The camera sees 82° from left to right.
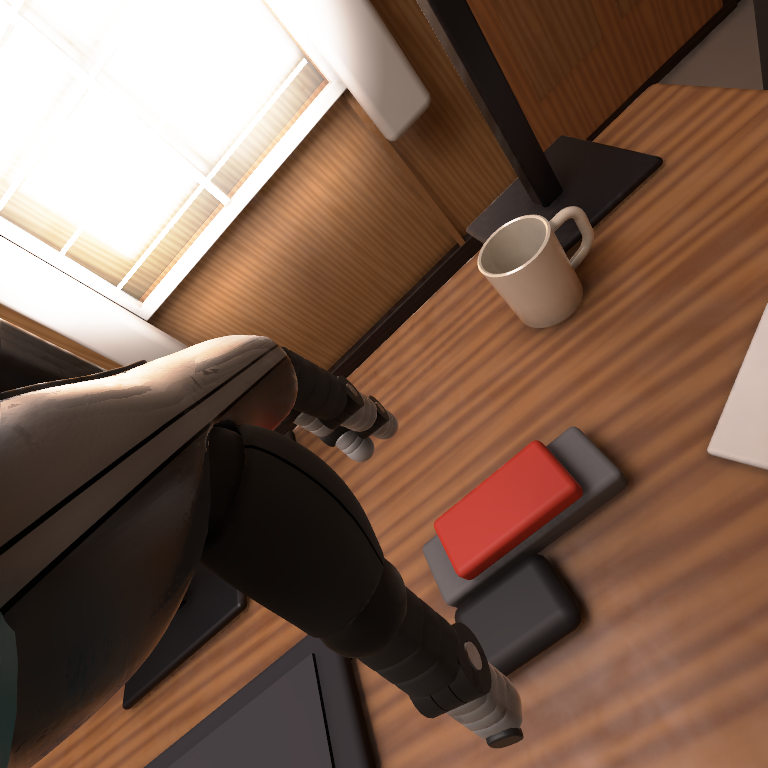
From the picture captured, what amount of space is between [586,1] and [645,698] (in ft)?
6.11

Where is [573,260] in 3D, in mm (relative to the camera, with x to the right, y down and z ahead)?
(199, -130, 463)

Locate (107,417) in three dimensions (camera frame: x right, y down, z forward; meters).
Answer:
(-0.041, 0.005, 0.066)

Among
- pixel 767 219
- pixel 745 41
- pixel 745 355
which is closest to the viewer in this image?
pixel 745 355

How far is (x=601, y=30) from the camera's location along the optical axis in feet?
4.80

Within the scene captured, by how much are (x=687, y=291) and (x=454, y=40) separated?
318 millimetres

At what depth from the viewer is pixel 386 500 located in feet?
1.65

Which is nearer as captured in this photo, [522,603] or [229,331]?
[522,603]

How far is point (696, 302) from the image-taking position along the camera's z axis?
1.261 ft

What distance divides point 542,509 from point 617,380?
148 millimetres

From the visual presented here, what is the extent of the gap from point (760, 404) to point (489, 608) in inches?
9.71

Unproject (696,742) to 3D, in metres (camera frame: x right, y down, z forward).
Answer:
(0.183, 0.210, 0.258)

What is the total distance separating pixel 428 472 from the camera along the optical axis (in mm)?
483

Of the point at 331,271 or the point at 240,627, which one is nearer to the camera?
the point at 240,627

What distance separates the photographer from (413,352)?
1.974 ft

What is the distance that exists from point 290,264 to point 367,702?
1497 millimetres

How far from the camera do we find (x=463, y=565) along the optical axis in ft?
1.15

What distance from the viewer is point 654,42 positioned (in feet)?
5.05

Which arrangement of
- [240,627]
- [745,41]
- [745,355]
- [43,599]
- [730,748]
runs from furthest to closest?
[745,41], [240,627], [745,355], [730,748], [43,599]

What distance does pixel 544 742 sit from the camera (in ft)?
0.99

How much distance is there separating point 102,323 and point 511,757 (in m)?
1.55

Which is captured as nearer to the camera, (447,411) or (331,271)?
(447,411)

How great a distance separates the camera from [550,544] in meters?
0.36
